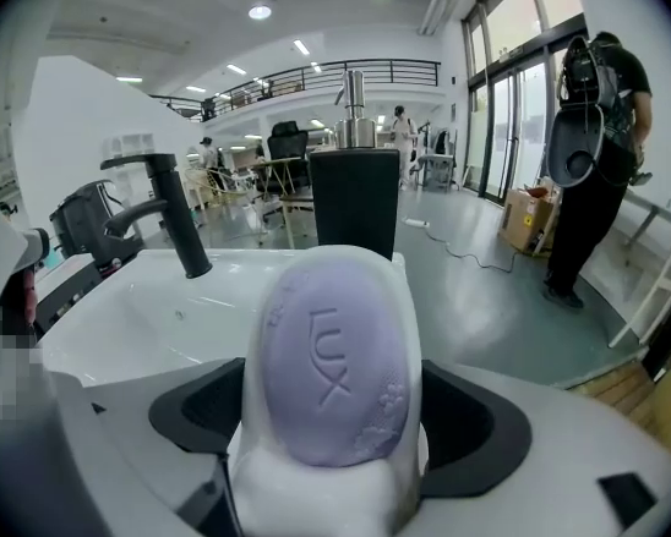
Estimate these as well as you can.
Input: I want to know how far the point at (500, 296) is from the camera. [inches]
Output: 33.3 inches
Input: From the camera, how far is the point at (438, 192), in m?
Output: 3.401 metres
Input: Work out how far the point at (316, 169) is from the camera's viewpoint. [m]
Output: 0.121 metres
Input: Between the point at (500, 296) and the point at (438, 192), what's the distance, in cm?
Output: 331.4 centimetres
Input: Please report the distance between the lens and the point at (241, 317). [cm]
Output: 18.8 centimetres
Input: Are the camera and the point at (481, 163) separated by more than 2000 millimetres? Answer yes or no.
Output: yes
